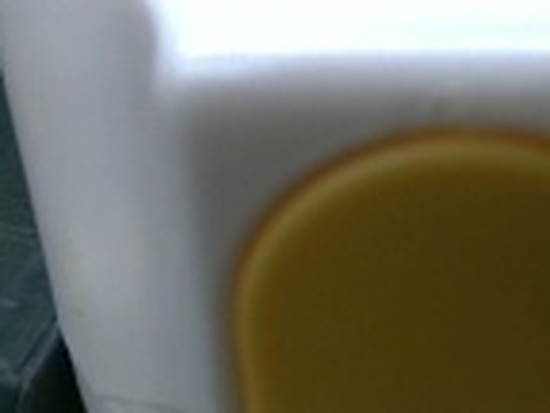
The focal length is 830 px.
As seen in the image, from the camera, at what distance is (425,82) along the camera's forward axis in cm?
4.3

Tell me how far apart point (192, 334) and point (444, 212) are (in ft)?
0.059

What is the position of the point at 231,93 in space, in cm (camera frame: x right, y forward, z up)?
(-0.2, 4.4, 0.6)

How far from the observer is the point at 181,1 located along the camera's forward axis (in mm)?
44

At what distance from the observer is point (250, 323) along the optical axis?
0.165 feet

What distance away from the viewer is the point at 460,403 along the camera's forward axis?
5.3cm

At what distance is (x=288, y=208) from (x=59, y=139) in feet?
0.055

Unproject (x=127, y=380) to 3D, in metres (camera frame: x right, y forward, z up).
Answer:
(-0.011, 0.061, -0.013)

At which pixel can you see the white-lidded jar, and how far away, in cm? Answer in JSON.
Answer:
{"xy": [448, 242], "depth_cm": 4.7}

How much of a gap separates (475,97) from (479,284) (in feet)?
0.038

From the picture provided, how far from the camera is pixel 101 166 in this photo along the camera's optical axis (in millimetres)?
51

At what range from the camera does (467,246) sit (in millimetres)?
47

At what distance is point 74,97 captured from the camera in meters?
0.050

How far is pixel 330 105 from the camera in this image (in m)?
0.044
